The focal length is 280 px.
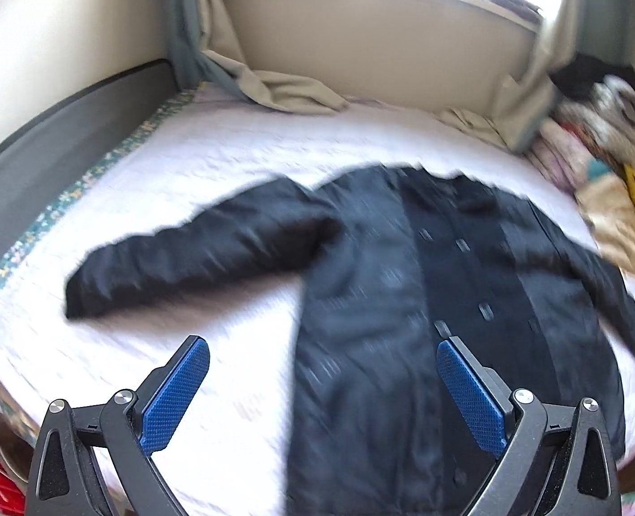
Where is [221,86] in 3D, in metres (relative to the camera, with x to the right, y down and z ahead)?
(-0.340, -0.604, 0.799)

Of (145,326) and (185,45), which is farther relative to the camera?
(185,45)

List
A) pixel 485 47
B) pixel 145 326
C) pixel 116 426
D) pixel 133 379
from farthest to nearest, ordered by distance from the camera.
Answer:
pixel 485 47
pixel 145 326
pixel 133 379
pixel 116 426

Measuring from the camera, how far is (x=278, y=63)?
85.1 cm

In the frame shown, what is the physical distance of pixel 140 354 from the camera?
27.0 cm

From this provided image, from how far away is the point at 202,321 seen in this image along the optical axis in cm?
31.1

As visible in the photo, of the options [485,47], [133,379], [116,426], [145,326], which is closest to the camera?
[116,426]

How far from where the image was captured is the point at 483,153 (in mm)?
773

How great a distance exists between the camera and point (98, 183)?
599mm

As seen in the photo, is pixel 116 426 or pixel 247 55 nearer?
pixel 116 426

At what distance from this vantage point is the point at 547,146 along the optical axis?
0.639 meters

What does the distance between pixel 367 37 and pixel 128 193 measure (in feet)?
3.050

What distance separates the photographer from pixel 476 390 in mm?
73

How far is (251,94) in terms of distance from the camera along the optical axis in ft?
2.640

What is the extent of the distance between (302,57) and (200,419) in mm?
1094

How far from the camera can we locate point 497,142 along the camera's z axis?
824 mm

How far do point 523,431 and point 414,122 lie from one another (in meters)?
1.039

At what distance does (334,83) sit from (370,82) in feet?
0.447

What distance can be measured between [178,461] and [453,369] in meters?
0.261

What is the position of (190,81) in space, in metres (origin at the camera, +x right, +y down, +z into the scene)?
(-0.517, -0.714, 0.868)

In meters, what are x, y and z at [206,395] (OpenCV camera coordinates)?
(-0.118, 0.145, 0.250)

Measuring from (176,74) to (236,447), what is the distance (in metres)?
1.259

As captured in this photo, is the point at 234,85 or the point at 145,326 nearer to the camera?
the point at 145,326
